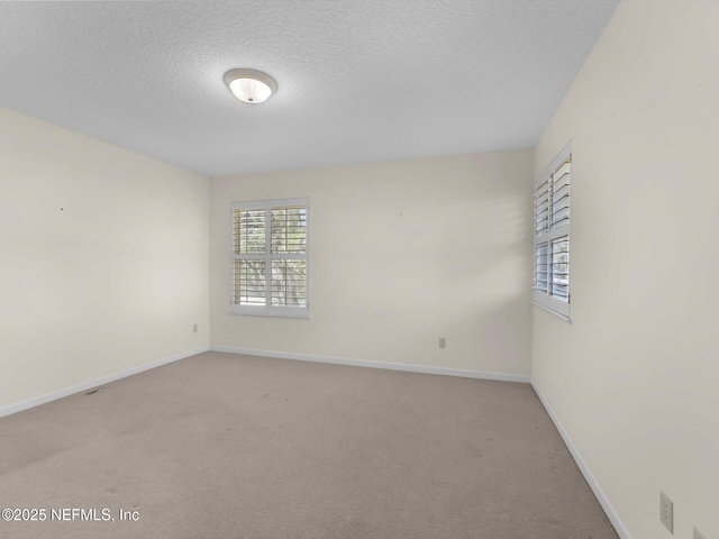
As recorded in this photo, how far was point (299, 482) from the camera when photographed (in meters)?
2.02

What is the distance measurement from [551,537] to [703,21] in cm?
208

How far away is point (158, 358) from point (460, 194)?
4.09 m

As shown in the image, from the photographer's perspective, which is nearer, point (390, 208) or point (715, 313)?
point (715, 313)

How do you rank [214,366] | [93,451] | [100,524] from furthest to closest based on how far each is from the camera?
[214,366]
[93,451]
[100,524]

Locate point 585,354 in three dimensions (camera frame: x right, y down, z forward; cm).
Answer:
(134, 50, 208)

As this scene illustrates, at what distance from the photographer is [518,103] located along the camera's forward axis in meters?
2.71

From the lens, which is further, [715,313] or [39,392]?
[39,392]

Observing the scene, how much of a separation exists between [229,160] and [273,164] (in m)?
0.52

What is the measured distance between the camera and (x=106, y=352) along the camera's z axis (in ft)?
12.1

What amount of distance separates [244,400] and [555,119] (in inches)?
143

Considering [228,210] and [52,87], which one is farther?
[228,210]

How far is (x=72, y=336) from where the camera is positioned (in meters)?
3.37

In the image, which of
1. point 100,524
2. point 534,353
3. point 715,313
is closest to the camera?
point 715,313

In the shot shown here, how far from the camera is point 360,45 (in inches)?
77.9

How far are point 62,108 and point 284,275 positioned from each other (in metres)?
2.72

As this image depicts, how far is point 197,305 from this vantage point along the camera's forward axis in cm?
489

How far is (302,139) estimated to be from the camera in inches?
138

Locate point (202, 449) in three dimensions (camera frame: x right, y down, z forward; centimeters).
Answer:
(-106, 122, 238)

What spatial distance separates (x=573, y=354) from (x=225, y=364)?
377 centimetres

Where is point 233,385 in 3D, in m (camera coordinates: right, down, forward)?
(-1.31, 1.20, 3.64)

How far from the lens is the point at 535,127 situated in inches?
125

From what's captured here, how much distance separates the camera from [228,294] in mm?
5004
